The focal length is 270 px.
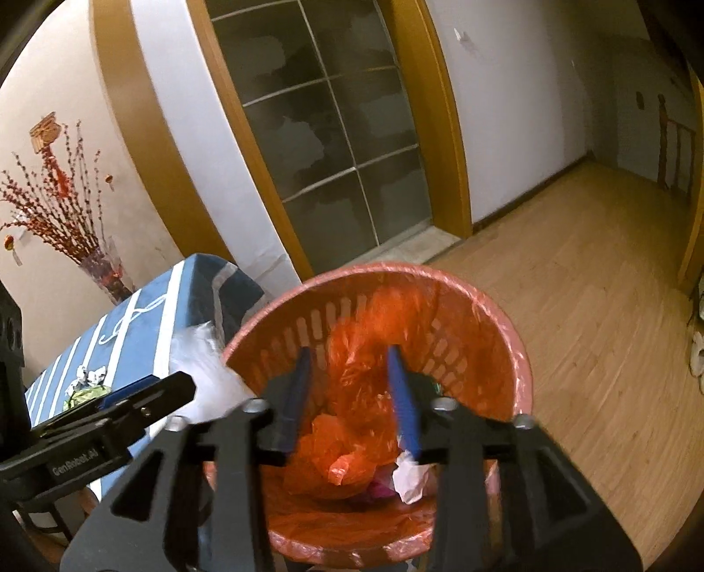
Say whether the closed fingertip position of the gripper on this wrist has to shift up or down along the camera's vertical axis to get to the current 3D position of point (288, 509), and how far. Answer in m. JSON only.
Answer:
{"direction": "down", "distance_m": 0.159}

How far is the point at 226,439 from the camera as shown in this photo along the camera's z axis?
6.1cm

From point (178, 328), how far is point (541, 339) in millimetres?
1178

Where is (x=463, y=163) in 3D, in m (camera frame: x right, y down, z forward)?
(0.596, -0.651, 1.249)

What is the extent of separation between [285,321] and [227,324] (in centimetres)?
25.3

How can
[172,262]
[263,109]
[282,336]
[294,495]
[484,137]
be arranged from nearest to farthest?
[294,495] < [282,336] < [172,262] < [263,109] < [484,137]

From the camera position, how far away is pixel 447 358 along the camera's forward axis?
29.9 centimetres

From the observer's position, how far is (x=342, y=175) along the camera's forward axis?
1325 millimetres

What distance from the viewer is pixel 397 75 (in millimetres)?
1154

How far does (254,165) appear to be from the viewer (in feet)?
2.750

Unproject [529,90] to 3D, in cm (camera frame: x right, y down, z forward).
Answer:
(129.4, -141.4, 124.8)

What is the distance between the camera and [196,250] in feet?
2.866

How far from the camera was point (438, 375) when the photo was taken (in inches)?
13.08

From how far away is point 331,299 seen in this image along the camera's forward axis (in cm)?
31.4

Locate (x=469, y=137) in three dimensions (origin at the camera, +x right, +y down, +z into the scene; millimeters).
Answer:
(648, -814, 1223)

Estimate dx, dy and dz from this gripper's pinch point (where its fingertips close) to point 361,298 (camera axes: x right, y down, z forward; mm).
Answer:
(10, -21, 184)

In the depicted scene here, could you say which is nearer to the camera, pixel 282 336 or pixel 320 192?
pixel 282 336

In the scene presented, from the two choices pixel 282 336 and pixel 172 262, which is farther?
pixel 172 262

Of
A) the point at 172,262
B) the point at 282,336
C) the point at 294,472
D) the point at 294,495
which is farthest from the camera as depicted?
the point at 172,262

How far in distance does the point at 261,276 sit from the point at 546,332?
1.210 m

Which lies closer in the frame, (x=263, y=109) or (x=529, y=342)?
(x=529, y=342)

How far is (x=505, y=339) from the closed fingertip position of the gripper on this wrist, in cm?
12.3

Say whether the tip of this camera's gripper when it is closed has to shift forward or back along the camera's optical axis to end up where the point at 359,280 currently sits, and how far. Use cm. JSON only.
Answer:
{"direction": "forward", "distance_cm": 17.0}

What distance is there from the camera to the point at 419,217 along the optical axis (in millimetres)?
1680

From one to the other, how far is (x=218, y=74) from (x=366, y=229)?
1.134 metres

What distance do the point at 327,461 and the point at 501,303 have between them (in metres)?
1.114

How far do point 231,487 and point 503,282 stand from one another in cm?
139.0
